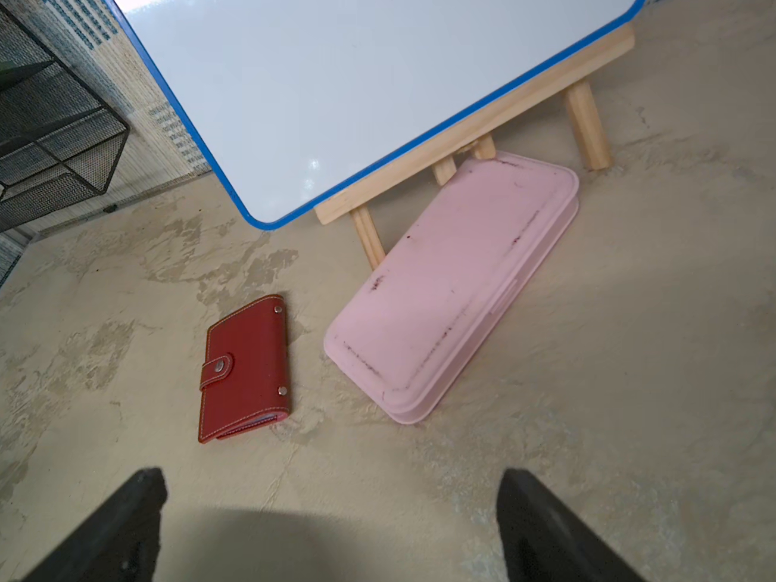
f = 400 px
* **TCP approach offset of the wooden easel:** 8.5 in.
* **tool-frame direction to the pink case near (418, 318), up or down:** Down.
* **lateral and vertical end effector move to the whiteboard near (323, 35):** 0.3 in left and 3.8 in up.
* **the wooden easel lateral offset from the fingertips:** 5.8 in right.
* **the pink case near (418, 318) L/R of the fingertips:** Right.
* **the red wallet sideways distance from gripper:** 2.8 in left.
